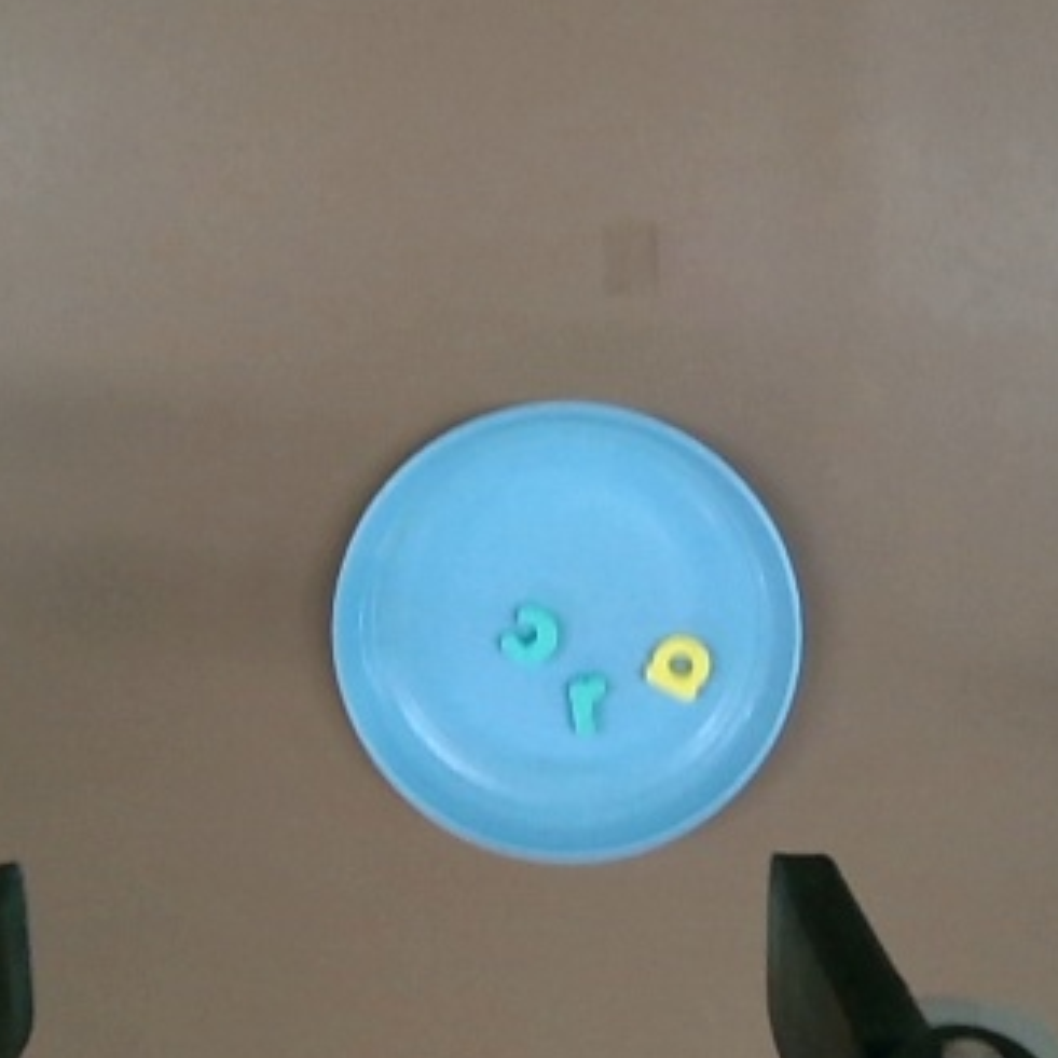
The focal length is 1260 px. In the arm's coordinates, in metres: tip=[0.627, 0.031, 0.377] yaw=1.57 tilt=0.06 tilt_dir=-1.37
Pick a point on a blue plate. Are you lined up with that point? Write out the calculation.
Blue plate: at (509, 532)
Where the gripper would land: (519, 469)
Error right in the image ≈ -0.005 m
Error up in the image ≈ -0.027 m
Image right, in the arm's axes = (cos(yaw), sin(yaw)) = (cos(1.57), sin(1.57)) = (0.001, 1.000)
Image up, in the arm's axes = (-sin(yaw), cos(yaw)) = (-1.000, 0.001)
Move = error right × image right + error up × image up = -0.005 × (0.001, 1.000) + (-0.027) × (-1.000, 0.001) = (0.027, -0.005) m
New position = tip + move = (0.627, 0.031) + (0.027, -0.005) = (0.654, 0.026) m
Distance to move = √(0.027² + (-0.005)²) = 0.027 m
Lined up (within 0.02 m)? 0.027 ≥ 0.02, so no
